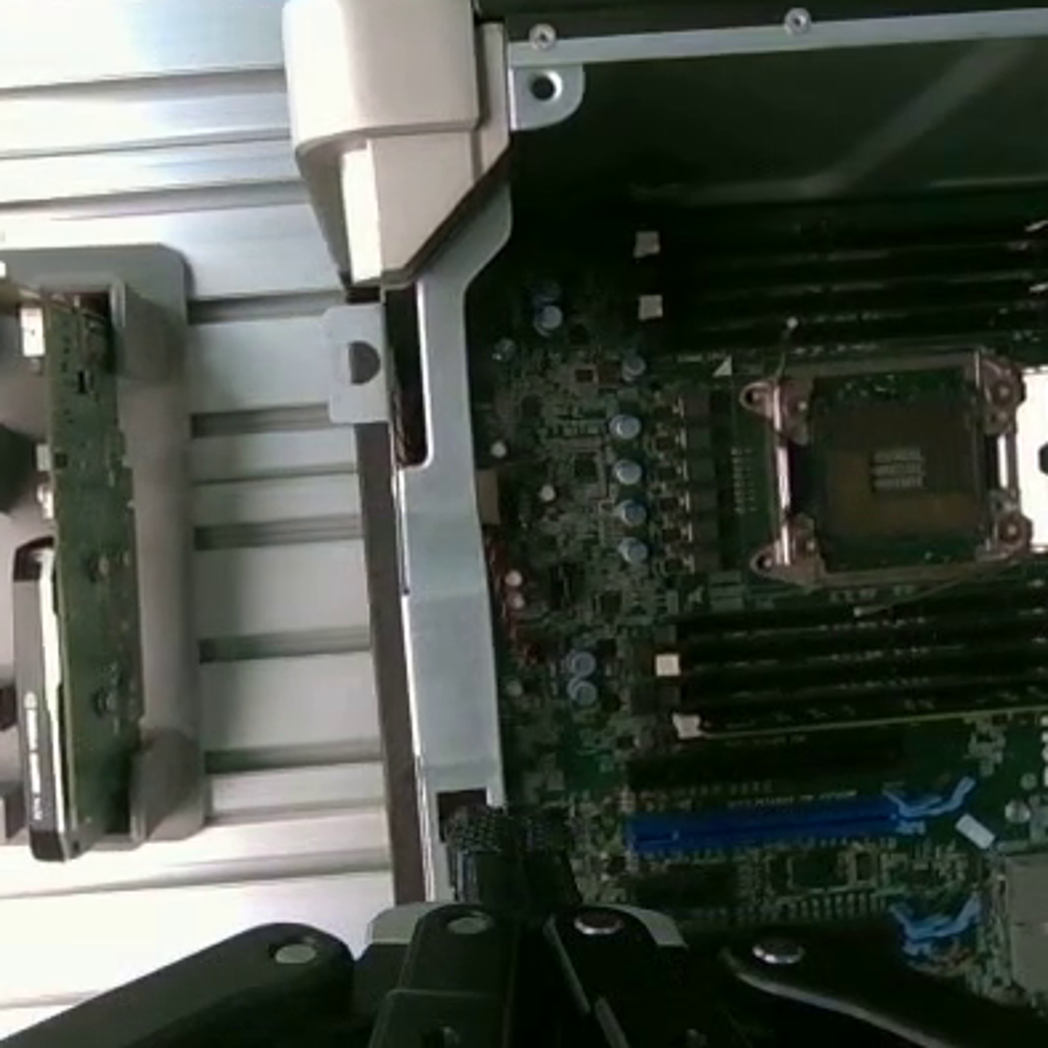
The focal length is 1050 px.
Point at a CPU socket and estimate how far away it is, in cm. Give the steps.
Pixel: (895, 450)
Edges: (775, 477), (1013, 462)
Size in the image = sqrt((1013 - 775)^2 + (477 - 462)^2) = 238 px
Real size ≈ 8.1 cm
Depth = focal length * real size / size in the image = 1050 * 8.1 / 238 = 35.7 cm
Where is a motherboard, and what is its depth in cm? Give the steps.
Pixel: (895, 530)
Edges: (888, 203), (888, 940)
Size in the image = 940 - 203 = 737 px
Real size ≈ 25.0 cm
Depth = focal length * real size / size in the image = 1050 * 25.0 / 737 = 35.6 cm
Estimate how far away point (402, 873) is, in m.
0.35
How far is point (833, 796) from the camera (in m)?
0.35
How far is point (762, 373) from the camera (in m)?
0.35
